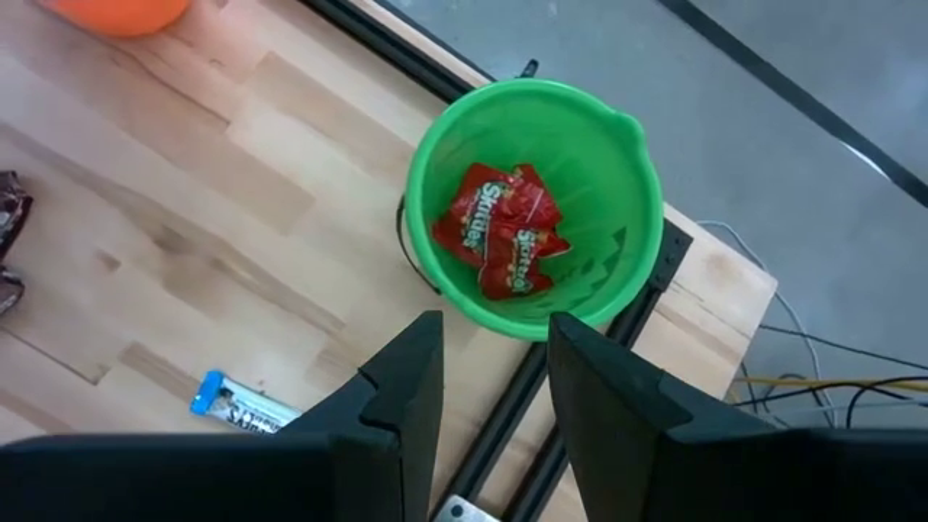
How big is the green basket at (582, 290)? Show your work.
Actual size ≈ 16.6 cm
Opposite edges: (412, 160), (656, 258)
Apparent size = √((656 − 412)² + (258 − 160)²) = 263 px
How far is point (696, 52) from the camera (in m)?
1.466
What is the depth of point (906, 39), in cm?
160.3
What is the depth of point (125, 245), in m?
0.378
